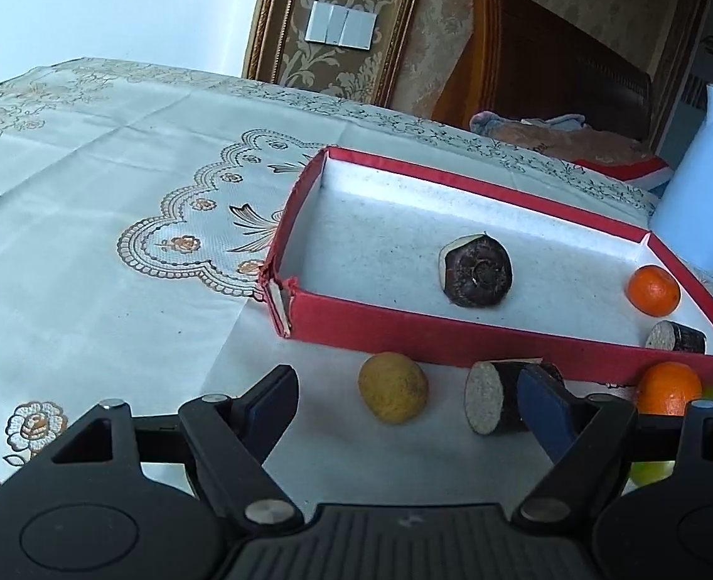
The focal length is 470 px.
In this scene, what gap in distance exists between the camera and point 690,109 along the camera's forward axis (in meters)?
2.80

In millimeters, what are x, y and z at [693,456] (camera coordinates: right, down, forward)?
(58, 31, 63)

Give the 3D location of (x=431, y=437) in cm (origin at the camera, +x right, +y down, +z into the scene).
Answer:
(3.0, 6.2, 18.8)

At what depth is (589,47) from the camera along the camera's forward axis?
157.5 centimetres

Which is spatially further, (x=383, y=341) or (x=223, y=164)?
(x=223, y=164)

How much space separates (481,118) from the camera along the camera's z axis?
1.20m

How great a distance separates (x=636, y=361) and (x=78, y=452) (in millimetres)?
250

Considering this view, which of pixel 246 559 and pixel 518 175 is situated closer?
pixel 246 559

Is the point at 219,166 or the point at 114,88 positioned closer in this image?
the point at 219,166

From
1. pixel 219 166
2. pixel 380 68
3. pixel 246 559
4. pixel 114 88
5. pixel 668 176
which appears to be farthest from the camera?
pixel 668 176

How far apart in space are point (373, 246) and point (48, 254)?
0.21 meters

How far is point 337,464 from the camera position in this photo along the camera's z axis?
168mm

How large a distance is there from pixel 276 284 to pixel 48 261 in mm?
140

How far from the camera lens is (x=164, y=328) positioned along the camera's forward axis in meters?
0.21

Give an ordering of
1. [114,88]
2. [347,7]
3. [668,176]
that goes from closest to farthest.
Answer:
[114,88], [347,7], [668,176]

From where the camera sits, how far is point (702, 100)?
2.71 m

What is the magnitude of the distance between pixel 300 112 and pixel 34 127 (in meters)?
0.32

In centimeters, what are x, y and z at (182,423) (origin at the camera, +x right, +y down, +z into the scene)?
(-3.7, 2.8, 9.1)

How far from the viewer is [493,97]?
4.067ft

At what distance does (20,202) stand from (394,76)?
3.379 ft

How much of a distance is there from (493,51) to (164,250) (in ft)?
3.98

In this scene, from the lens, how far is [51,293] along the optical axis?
0.20m

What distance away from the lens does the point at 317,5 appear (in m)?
0.86
